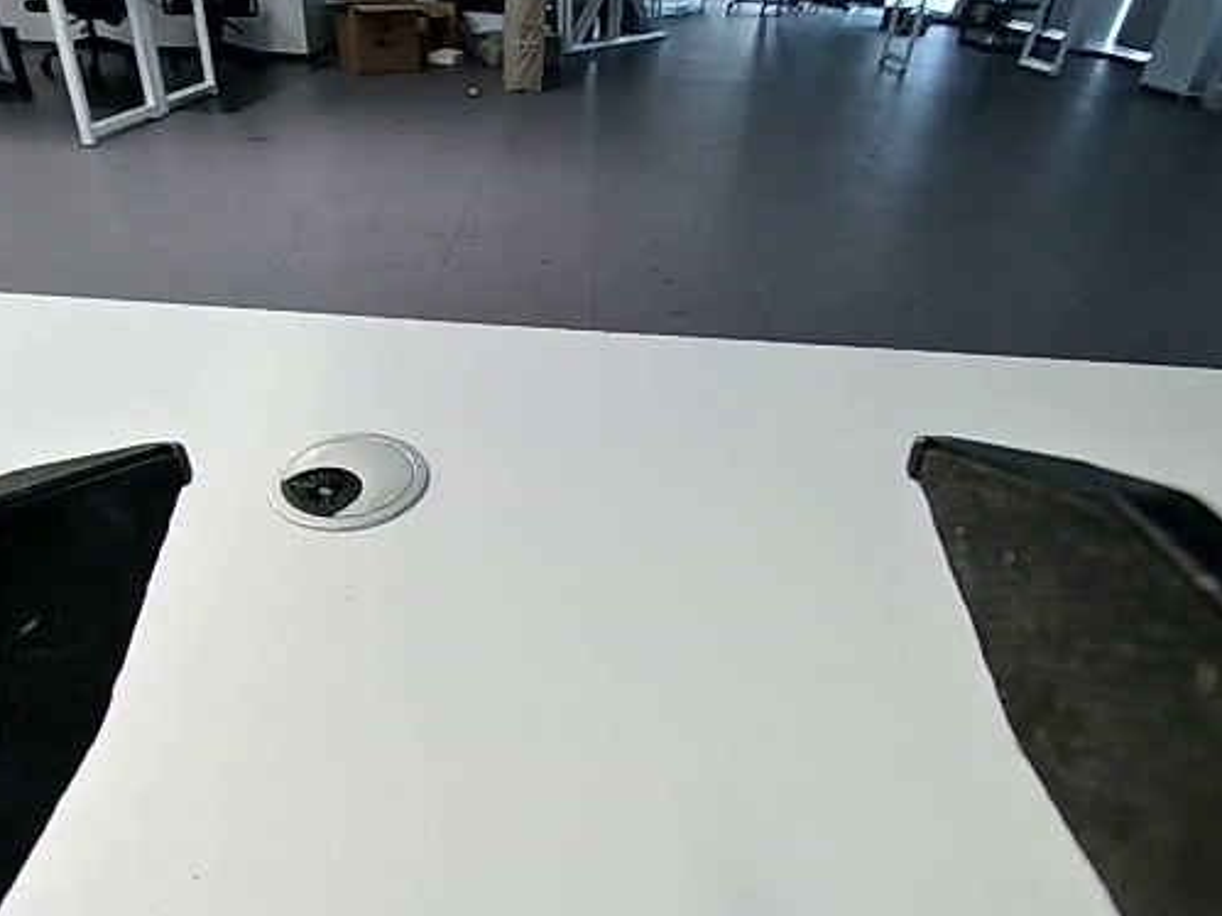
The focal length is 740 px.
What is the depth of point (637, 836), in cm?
18.3
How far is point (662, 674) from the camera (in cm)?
22.3
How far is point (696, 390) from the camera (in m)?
0.359
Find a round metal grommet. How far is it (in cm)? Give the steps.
Location: (351, 481)
Opposite edges: (275, 482), (427, 482)
Span in pixels = 427 − 275 = 152 px
Physical span ≈ 5.8 cm
Distance from the camera = focal length × physical span ÷ span in pixels = 740 × 5.8 ÷ 152 = 28.2 cm
